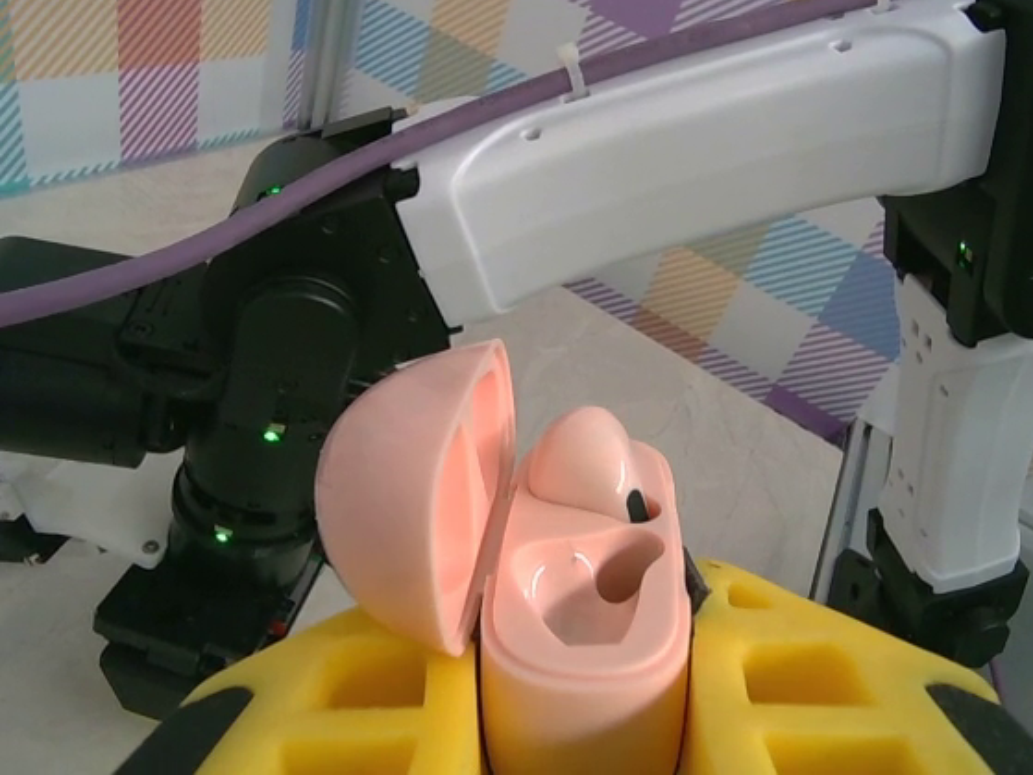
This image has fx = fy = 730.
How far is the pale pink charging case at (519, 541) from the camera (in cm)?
7.4
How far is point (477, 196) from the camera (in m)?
0.205
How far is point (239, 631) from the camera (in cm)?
28.0
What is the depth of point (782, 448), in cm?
68.6
